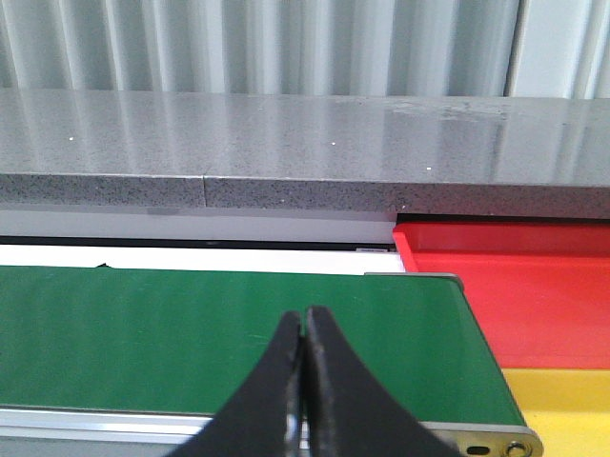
right shift needed to reach the red tray at pixel [534, 287]? Yes or no? Yes
how far forward along the approach axis is the red tray at pixel [534, 287] relative to the finger tips
Give it in cm. About 33.7 cm
